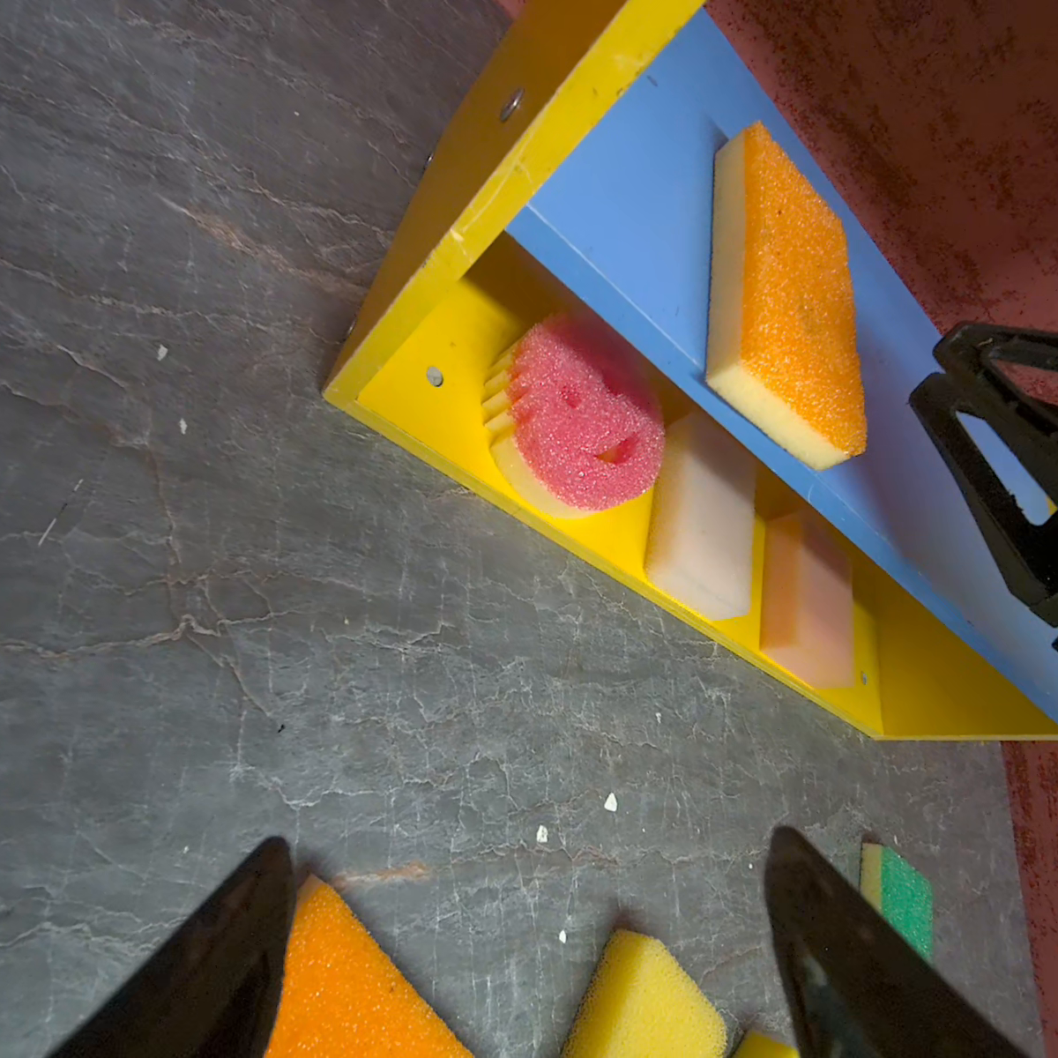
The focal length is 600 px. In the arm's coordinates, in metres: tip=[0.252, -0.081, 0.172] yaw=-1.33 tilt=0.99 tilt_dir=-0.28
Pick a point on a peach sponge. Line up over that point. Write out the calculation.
Peach sponge: pixel (803, 595)
Spot straight below the gripper: (248, 806)
Offset right in the picture ≈ 0.334 m
Offset up in the picture ≈ 0.112 m
Picture right, in the arm's axes = (cos(yaw), sin(yaw)) = (cos(-1.33), sin(-1.33)) = (0.238, -0.971)
Picture up, in the arm's axes = (-sin(yaw), cos(yaw)) = (0.971, 0.238)
Move = offset right × picture right + offset up × picture up = 0.334 × (0.238, -0.971) + 0.112 × (0.971, 0.238) = (0.188, -0.298) m
New position = tip + move = (0.252, -0.081) + (0.188, -0.298) = (0.440, -0.379) m
Length of the move = √(0.188² + (-0.298)²) = 0.352 m
Lined up already (within 0.02 m)? 0.352 ≥ 0.02, so no
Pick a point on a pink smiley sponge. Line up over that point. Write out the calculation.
Pink smiley sponge: pixel (584, 413)
Spot straight below the gripper: (248, 806)
Offset right in the picture ≈ 0.125 m
Offset up in the picture ≈ 0.169 m
Picture right, in the arm's axes = (cos(yaw), sin(yaw)) = (cos(-1.33), sin(-1.33)) = (0.238, -0.971)
Picture up, in the arm's axes = (-sin(yaw), cos(yaw)) = (0.971, 0.238)
Move = offset right × picture right + offset up × picture up = 0.125 × (0.238, -0.971) + 0.169 × (0.971, 0.238) = (0.194, -0.081) m
New position = tip + move = (0.252, -0.081) + (0.194, -0.081) = (0.446, -0.162) m
Length of the move = √(0.194² + (-0.081)²) = 0.210 m
Lined up already (within 0.02 m)? 0.210 ≥ 0.02, so no
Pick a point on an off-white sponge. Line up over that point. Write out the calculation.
Off-white sponge: pixel (698, 523)
Spot straight below the gripper: (248, 806)
Offset right in the picture ≈ 0.227 m
Offset up in the picture ≈ 0.139 m
Picture right, in the arm's axes = (cos(yaw), sin(yaw)) = (cos(-1.33), sin(-1.33)) = (0.238, -0.971)
Picture up, in the arm's axes = (-sin(yaw), cos(yaw)) = (0.971, 0.238)
Move = offset right × picture right + offset up × picture up = 0.227 × (0.238, -0.971) + 0.139 × (0.971, 0.238) = (0.189, -0.187) m
New position = tip + move = (0.252, -0.081) + (0.189, -0.187) = (0.441, -0.268) m
Length of the move = √(0.189² + (-0.187)²) = 0.266 m
Lined up already (within 0.02 m)? 0.266 ≥ 0.02, so no
